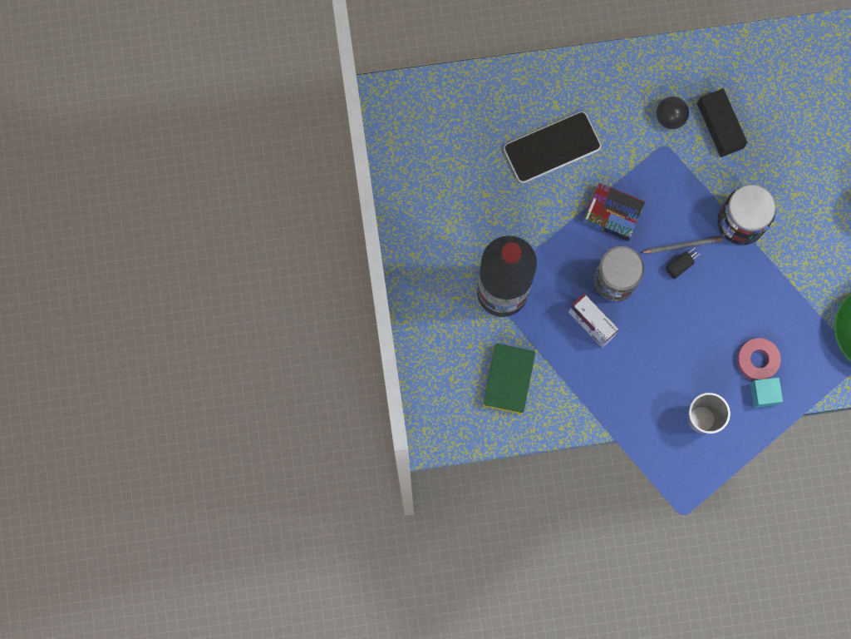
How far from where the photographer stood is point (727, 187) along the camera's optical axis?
3019 millimetres

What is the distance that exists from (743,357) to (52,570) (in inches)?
65.65

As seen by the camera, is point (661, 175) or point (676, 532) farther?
point (676, 532)

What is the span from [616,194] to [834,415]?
113.4 centimetres

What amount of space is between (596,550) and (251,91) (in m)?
1.295

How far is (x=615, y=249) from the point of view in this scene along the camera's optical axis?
9.463 feet

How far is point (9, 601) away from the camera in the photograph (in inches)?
149.14

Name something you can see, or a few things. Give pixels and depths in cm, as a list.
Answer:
- can (618, 274): 287.7 cm
- charger (681, 264): 296.2 cm

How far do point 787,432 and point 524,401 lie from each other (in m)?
1.130

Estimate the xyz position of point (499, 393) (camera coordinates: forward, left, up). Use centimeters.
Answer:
(292.8, -12.3, -12.5)

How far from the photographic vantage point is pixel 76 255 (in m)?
3.926

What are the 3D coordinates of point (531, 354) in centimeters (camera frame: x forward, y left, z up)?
(294.0, -17.8, -5.8)

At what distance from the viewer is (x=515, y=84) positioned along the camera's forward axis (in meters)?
3.052

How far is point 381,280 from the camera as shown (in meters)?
2.546

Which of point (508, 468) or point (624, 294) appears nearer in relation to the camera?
point (624, 294)

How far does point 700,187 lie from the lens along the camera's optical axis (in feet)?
9.897

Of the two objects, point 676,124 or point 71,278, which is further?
point 71,278

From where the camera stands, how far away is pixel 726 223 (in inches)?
115.53
